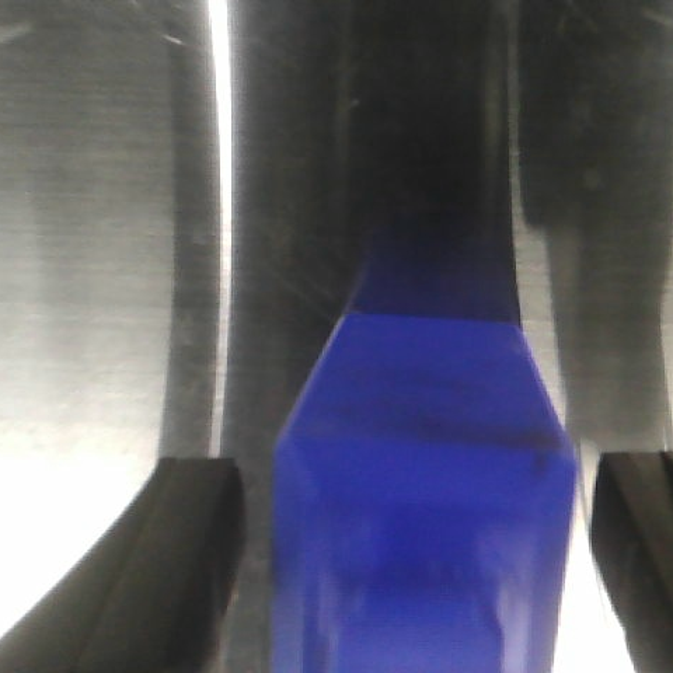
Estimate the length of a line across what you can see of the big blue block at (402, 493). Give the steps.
True span ≈ 4.2 cm
Edges: (274, 492), (571, 496)
Apparent span = √((571 - 274)² + (496 - 492)²) = 297 px
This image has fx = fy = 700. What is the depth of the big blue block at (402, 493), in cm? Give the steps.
Distance from the camera = focal length · true span / apparent span = 700 · 4.2 / 297 = 9.9 cm
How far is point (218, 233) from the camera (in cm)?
16.8
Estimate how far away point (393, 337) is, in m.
0.154
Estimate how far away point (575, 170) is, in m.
0.162
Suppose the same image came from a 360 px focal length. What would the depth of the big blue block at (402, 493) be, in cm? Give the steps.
Distance from the camera = focal length · true span / apparent span = 360 · 4.2 / 297 = 5.1 cm
